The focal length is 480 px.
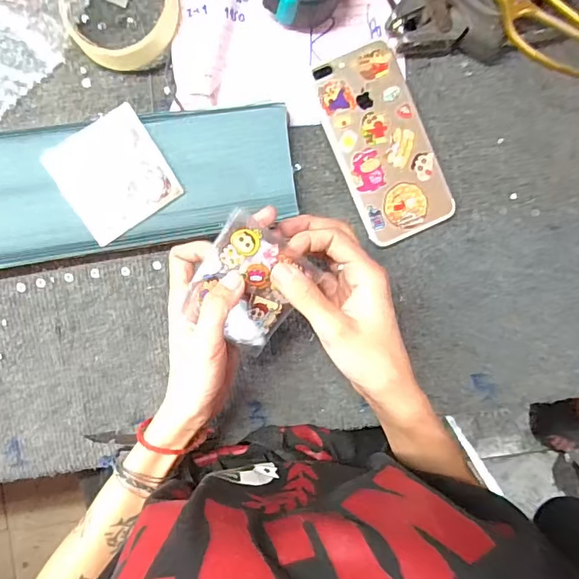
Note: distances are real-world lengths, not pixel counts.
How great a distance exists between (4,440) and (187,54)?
1.101ft

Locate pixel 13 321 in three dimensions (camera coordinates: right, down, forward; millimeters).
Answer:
(-221, 26, 355)

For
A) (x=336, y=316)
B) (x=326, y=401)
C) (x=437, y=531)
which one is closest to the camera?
(x=437, y=531)

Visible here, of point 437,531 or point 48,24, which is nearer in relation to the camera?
point 437,531

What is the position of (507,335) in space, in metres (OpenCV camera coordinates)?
(0.184, 0.042, 0.438)

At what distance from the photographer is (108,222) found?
0.35m

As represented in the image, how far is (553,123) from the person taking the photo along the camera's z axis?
1.478 ft

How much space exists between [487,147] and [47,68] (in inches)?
14.32

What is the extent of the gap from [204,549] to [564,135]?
0.44 metres

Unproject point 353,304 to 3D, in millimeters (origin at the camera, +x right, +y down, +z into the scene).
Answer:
(39, 11, 308)

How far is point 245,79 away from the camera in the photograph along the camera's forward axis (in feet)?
1.31

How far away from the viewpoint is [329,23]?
416 millimetres

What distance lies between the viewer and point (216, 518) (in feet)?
0.71

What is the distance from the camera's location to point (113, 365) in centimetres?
37.1

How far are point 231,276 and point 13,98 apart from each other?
0.23 meters

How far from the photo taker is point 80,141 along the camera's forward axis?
1.114ft

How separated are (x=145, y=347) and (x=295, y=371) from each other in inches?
4.97

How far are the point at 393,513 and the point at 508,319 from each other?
259mm

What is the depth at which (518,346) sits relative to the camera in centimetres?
44.1

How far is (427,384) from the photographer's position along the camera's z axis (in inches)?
16.66

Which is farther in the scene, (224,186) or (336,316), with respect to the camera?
(224,186)

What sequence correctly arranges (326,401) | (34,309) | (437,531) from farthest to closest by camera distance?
(326,401)
(34,309)
(437,531)
